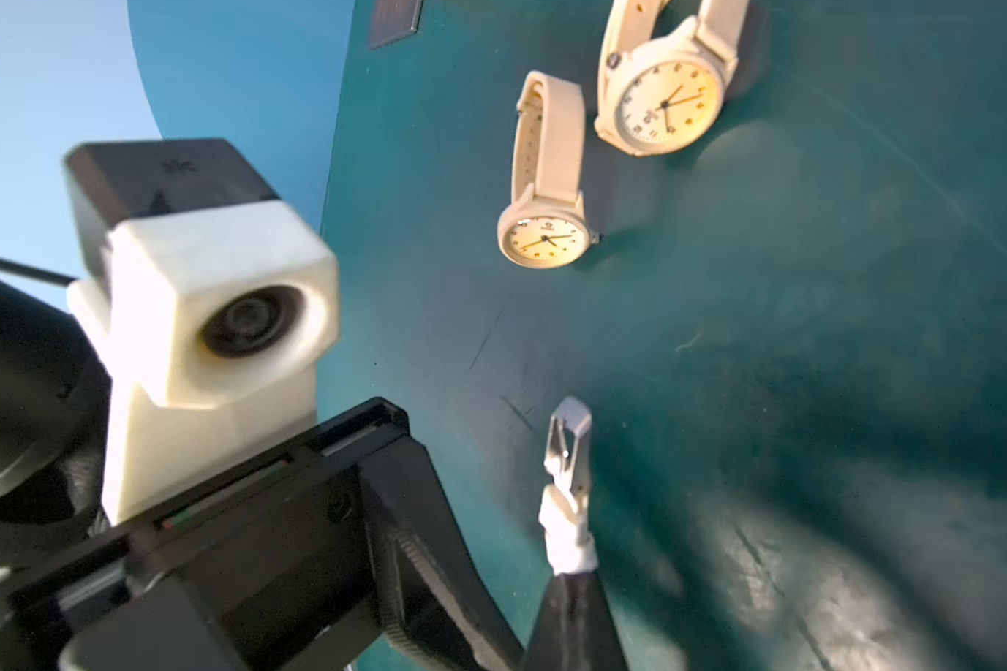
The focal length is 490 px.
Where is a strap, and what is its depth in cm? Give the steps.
Position in the image: (551, 99)
Edge pixels: (544, 197), (554, 77)
Apparent span = √((554 − 544)² + (197 − 77)²) = 120 px
Actual span ≈ 3.8 cm
Distance from the camera = focal length × actual span / apparent span = 490 × 3.8 / 120 = 15.5 cm
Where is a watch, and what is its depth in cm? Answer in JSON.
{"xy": [662, 78], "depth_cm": 13.8}
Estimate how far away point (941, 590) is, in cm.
9.4
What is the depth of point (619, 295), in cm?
17.2
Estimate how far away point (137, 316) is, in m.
0.09
